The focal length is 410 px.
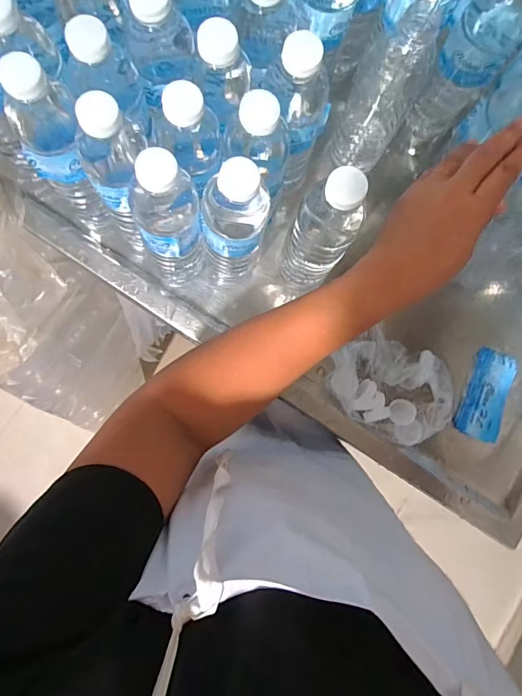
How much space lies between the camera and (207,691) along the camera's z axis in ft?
0.55

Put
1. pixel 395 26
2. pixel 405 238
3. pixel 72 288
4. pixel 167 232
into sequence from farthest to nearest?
pixel 72 288 → pixel 395 26 → pixel 167 232 → pixel 405 238

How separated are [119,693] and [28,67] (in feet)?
1.26

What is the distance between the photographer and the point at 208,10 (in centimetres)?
40.5

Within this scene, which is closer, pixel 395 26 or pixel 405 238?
pixel 405 238

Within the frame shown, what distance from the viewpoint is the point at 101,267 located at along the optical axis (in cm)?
49.3

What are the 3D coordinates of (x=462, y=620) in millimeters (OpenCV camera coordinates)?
(129, 175, 265)

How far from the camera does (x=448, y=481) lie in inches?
19.71

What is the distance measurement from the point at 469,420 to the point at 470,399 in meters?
0.03

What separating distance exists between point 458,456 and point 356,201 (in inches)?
14.02

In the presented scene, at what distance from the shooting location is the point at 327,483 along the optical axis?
35.3 cm

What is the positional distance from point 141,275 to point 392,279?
1.007ft

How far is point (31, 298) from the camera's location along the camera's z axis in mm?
525

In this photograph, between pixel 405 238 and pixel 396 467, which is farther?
pixel 396 467

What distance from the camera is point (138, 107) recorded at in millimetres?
368

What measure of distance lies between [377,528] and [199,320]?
292mm

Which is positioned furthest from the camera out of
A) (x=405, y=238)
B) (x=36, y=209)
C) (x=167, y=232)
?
(x=36, y=209)

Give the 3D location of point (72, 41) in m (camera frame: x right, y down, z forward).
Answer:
(-0.141, -0.230, 0.310)

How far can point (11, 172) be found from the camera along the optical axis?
0.50 meters

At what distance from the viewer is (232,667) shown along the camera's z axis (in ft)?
0.57

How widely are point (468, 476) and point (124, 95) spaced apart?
54.9 cm

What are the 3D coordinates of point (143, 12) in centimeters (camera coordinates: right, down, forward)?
(-9.0, -25.8, 31.8)

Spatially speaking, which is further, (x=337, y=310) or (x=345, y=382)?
(x=345, y=382)
